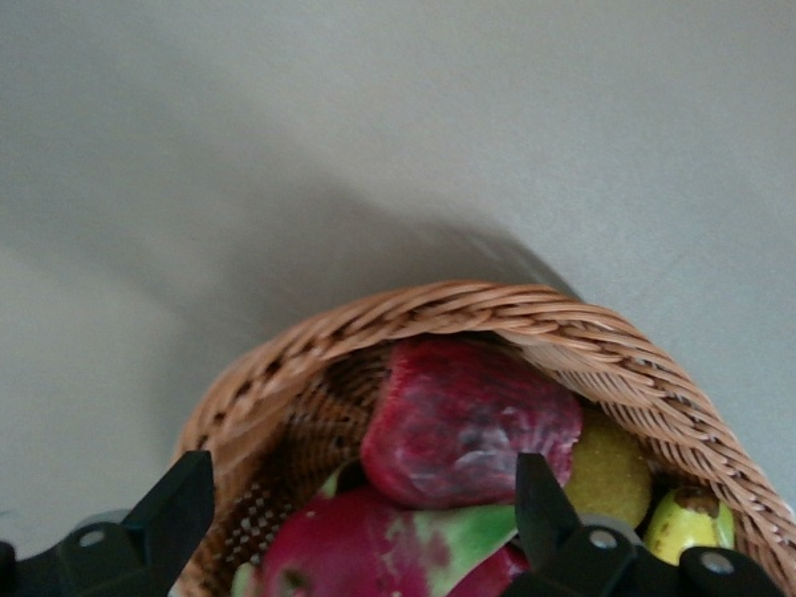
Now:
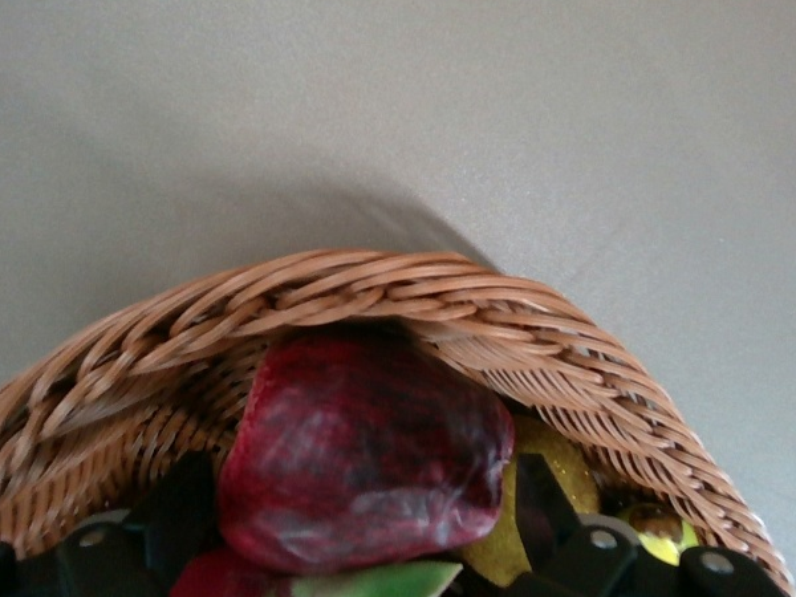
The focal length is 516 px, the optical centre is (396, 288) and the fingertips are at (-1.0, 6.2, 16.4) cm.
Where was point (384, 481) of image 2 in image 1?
[486, 444]
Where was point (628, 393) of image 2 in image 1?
[675, 395]
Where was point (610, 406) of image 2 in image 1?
[660, 404]
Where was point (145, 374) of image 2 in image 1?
[324, 362]
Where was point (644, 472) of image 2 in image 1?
[688, 461]
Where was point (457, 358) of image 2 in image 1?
[537, 360]
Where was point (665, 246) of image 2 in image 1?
[719, 275]
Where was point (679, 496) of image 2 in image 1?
[718, 482]
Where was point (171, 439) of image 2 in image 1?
[314, 410]
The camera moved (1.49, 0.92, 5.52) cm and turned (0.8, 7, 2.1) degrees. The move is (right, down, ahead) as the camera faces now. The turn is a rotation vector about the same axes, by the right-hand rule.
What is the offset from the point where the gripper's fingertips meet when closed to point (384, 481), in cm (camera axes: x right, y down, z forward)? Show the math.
Match in image 1: (486, 444)
Lens distortion: small
Without the rotation = (486, 444) rotated by (-0.8, -7, -2.1) degrees = (428, 447)
Parallax in x = 428 - 384 = 44 px
Pixels from centre = 428 - 396 = 32 px
Depth = (focal length * move right - pixels from centre * move ahead) / parallax = (516 * 1.49 - 32 * 5.52) / 44 = (768.84 - 176.64) / 44 = 592.2 / 44 = 13.5 cm
Right of the camera = (x - centre x) * depth / focal length = (384 - 396) * 13.5 / 516 = -0.3 cm
Down from the camera = (y - centre y) * depth / focal length = (481 - 288) * 13.5 / 516 = 5.0 cm
Offset = (right, down, depth) - fingertips = (-0.3, 5.0, 13.5) - (-1.0, 6.2, 16.4) = (0.7, -1.2, -2.9) cm
Between the fingers? maybe
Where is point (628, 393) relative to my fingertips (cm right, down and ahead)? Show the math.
Match in image 1: (675, 395)
Lens distortion: small, but the point shifts too little to triangulate reliably
Estimated depth ~ 15.9 cm
Right of the camera = (x - centre x) * depth / focal length = (628 - 396) * 15.9 / 516 = 7.1 cm
Down from the camera = (y - centre y) * depth / focal length = (393 - 288) * 15.9 / 516 = 3.2 cm
Offset = (right, down, depth) - fingertips = (7.1, 3.2, 15.9) - (-1.0, 6.2, 16.4) = (8.1, -3.0, -0.5) cm
Between the fingers? no
